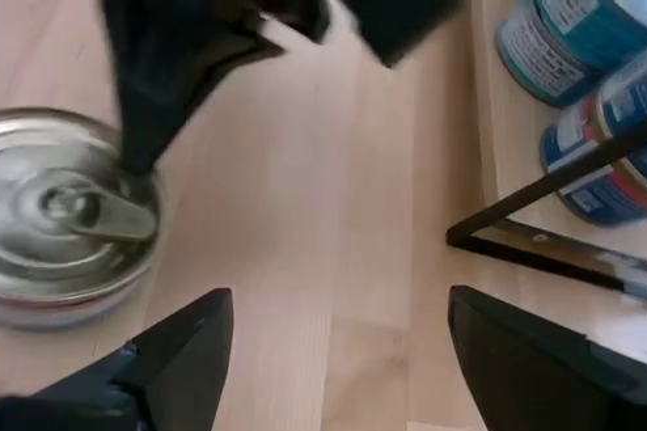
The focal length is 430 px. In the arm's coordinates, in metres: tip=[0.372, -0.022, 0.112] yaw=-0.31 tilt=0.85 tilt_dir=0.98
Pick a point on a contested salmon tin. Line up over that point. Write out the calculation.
Contested salmon tin: pixel (34, 222)
Spot straight below the gripper: (247, 369)
Error right in the picture ≈ -0.095 m
Error up in the picture ≈ 0.043 m
Picture right, in the arm's axes = (cos(yaw), sin(yaw)) = (cos(-0.31), sin(-0.31)) = (0.952, -0.305)
Picture up, in the arm's axes = (-sin(yaw), cos(yaw)) = (0.305, 0.952)
Move = error right × picture right + error up × picture up = -0.095 × (0.952, -0.305) + 0.043 × (0.305, 0.952) = (-0.077, 0.070) m
Goal = tip + move = (0.372, -0.022) + (-0.077, 0.070) = (0.295, 0.048) m
Length of the move = √((-0.077)² + 0.070²) = 0.104 m
Lined up before moving (within 0.02 m)? 0.104 ≥ 0.02, so no
